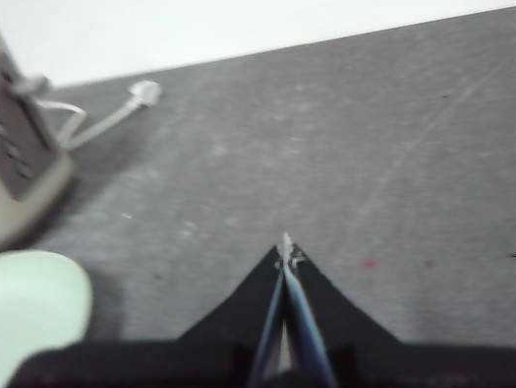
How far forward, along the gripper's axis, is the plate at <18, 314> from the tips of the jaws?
around 14.6 centimeters
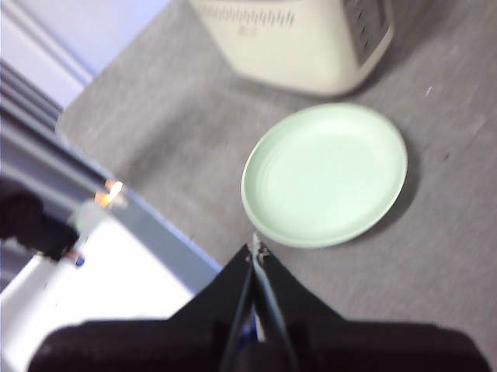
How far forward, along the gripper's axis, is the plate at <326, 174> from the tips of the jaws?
around 29.3 centimeters
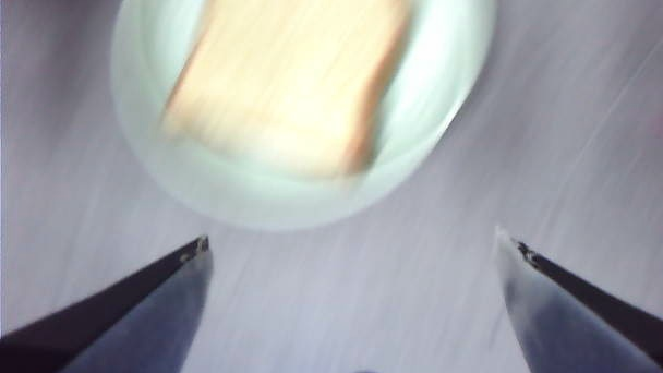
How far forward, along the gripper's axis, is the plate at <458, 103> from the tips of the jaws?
around 10.9 centimeters
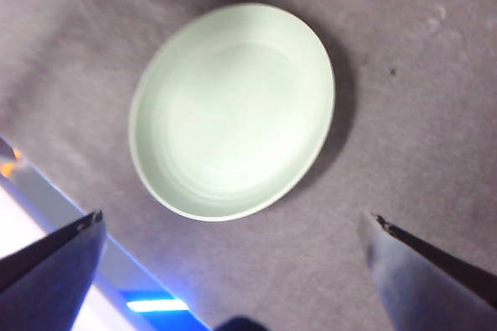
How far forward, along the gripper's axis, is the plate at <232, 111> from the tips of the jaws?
around 22.3 centimeters
